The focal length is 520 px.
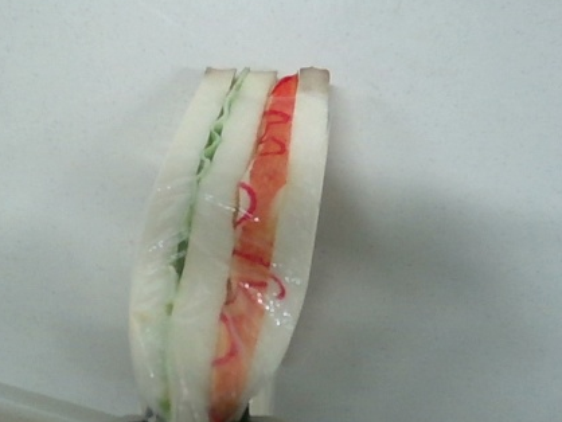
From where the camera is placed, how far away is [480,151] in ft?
0.693

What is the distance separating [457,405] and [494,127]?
0.125 meters

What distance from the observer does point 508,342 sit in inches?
9.09

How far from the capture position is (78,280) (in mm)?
230

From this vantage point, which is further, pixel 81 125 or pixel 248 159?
pixel 81 125

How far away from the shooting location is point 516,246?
0.220m

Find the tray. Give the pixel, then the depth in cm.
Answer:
(14, 97), 21.1 cm

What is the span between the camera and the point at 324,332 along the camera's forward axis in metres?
0.232

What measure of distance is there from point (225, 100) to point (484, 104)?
10.2 centimetres

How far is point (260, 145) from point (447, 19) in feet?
0.310

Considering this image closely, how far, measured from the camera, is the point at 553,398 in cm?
23.7

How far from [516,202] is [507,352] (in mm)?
68

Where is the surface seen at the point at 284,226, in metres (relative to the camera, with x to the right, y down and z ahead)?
(0.001, 0.004, 0.144)

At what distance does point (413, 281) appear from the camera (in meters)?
0.225

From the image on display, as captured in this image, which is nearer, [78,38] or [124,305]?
[78,38]

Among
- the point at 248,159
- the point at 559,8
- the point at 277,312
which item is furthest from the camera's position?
the point at 559,8

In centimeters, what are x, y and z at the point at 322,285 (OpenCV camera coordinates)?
(1.7, 3.2, 22.7)

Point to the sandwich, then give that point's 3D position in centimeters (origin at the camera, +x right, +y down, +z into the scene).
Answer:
(235, 246), at (-1.2, 1.0, 13.9)

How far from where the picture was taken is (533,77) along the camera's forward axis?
20.4cm
